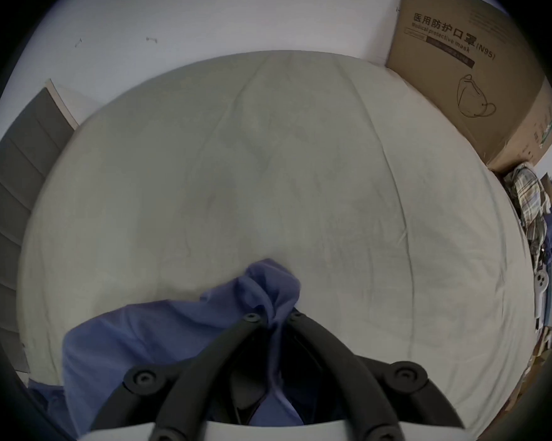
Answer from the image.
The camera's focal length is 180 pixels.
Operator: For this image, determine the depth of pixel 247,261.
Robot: 5.4 inches
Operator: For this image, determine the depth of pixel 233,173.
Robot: 7.0 inches
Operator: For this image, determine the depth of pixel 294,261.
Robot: 5.4 inches
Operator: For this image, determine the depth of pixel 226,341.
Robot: 2.5 inches
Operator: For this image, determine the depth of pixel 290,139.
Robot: 7.8 inches
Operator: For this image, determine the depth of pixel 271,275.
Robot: 4.6 inches
